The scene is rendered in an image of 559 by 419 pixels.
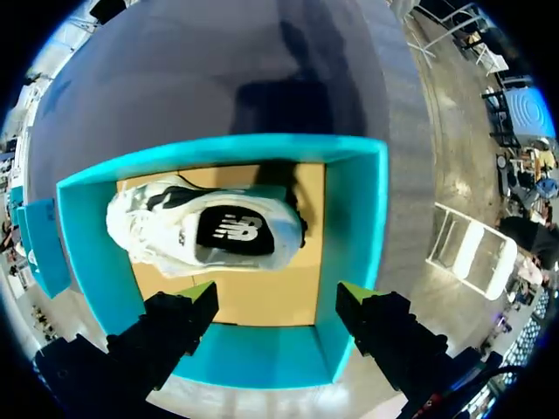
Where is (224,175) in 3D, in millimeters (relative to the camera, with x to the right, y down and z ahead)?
(-74, -52, 242)

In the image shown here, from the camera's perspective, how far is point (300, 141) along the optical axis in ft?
0.357

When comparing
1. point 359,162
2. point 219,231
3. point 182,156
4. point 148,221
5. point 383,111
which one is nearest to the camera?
point 182,156

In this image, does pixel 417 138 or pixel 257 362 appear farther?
pixel 417 138

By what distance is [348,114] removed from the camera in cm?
23.1

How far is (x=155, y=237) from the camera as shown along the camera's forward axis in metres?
0.156

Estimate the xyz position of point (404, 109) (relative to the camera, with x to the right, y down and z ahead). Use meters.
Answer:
(0.222, -0.183, 0.229)

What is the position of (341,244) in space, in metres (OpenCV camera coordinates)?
(0.068, 0.034, 0.191)

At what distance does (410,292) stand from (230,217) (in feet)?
1.307

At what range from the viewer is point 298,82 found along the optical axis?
0.219 meters

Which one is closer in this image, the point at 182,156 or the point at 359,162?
the point at 182,156

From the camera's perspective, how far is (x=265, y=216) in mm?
163

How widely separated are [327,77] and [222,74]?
0.526 ft

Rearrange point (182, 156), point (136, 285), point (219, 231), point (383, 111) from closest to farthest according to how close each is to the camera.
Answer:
point (182, 156) < point (219, 231) < point (383, 111) < point (136, 285)

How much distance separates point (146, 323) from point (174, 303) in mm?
18

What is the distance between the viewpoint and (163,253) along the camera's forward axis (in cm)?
15.5

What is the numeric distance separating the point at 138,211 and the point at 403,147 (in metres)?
0.392

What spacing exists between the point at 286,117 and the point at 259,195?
0.127 m

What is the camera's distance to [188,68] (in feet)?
0.671

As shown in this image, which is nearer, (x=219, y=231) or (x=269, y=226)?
(x=269, y=226)

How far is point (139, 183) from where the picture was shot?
0.778 feet

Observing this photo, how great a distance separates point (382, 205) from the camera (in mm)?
118
